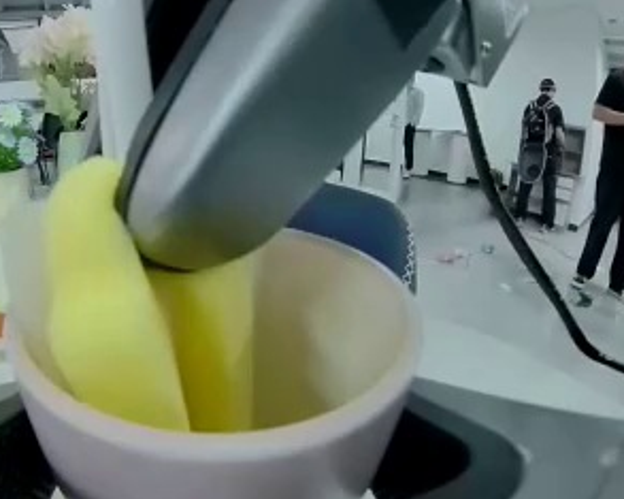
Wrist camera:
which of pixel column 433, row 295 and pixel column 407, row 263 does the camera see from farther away My answer is pixel column 433, row 295.
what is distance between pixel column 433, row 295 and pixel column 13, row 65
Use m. ~2.22 m
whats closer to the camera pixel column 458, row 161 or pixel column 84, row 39 Pixel column 84, row 39, by the look of it.
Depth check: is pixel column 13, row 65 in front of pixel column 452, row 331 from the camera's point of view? No
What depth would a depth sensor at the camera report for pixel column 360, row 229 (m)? Roughly 0.37 m.
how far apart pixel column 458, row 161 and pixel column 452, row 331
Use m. ~4.56 m
